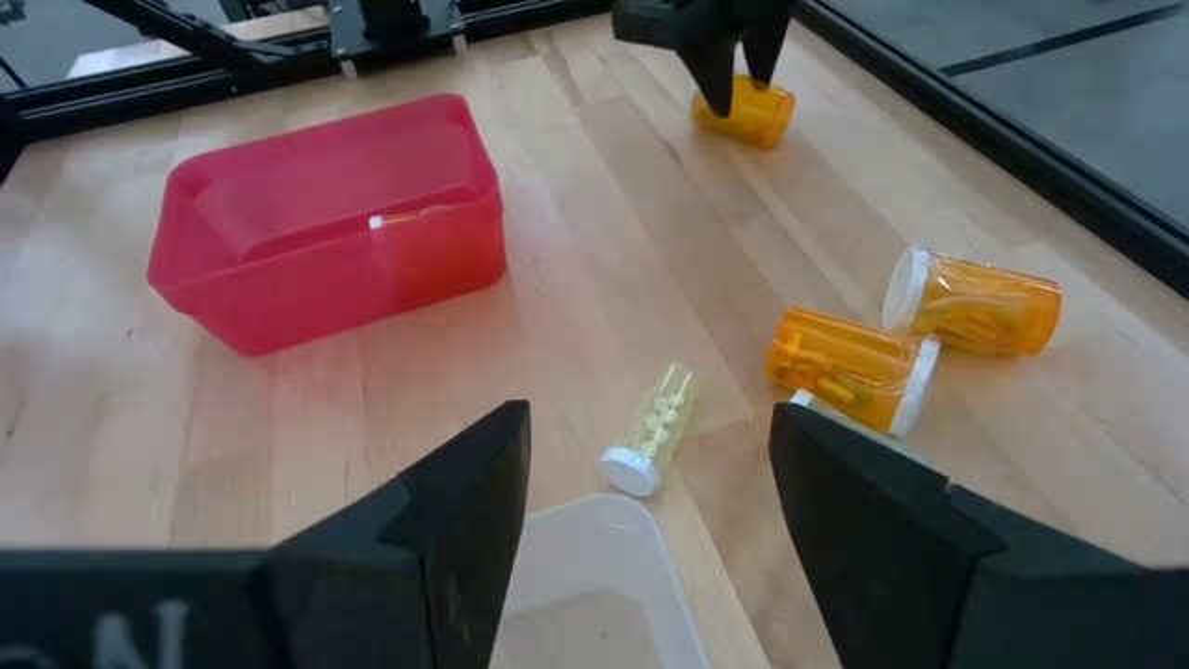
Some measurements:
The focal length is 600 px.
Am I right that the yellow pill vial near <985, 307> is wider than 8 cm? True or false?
false
